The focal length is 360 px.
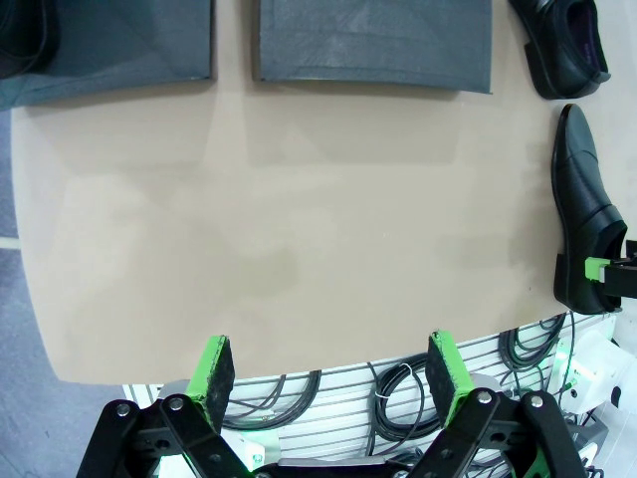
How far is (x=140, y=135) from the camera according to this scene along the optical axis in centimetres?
30.1

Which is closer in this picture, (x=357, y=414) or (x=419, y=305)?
(x=419, y=305)

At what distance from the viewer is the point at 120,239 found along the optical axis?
0.314 metres

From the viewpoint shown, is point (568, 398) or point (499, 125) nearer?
point (499, 125)

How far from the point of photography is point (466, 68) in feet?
0.920

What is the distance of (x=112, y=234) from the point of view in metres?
0.311

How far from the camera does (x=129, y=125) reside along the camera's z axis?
0.297 meters

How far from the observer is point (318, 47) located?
256mm

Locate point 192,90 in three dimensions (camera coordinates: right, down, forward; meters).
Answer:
(-0.117, -0.142, 0.302)

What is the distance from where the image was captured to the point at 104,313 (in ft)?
1.056

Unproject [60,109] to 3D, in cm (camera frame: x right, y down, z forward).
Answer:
(-25.9, -13.4, 27.7)

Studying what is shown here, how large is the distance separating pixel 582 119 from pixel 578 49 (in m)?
0.107

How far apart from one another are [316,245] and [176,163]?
0.155 m

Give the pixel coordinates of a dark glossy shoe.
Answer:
[24,35]

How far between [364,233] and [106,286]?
0.269 metres

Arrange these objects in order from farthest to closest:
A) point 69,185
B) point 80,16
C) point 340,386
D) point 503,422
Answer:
point 340,386 > point 69,185 > point 80,16 > point 503,422

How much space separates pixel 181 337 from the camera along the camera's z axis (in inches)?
13.43

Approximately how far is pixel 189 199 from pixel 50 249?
16.6 centimetres
